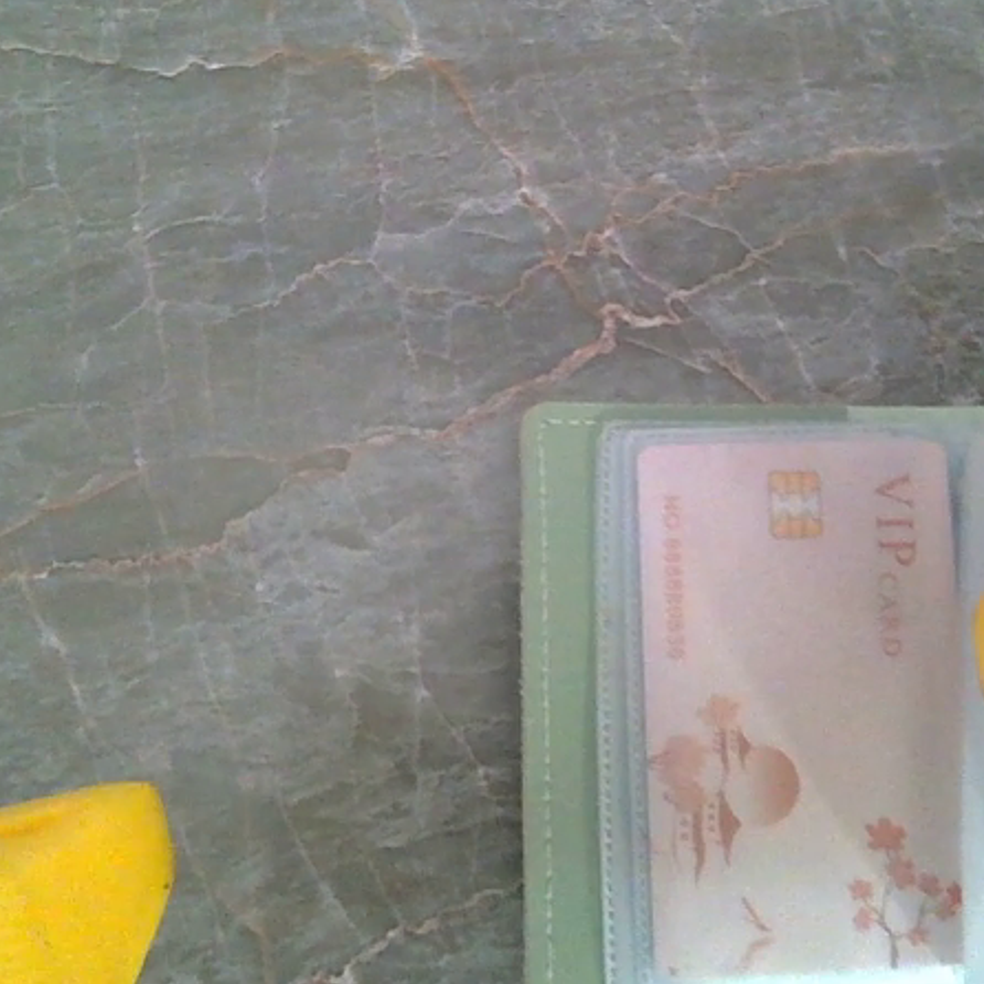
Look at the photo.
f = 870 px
The lateral offset of the sage-green folding card holder seen at <557, 704> from the gripper fingertips is 0.6 cm left.
Only counting the approach direction, the sage-green folding card holder seen at <557, 704> is forward of the fingertip plane by 4.7 cm.
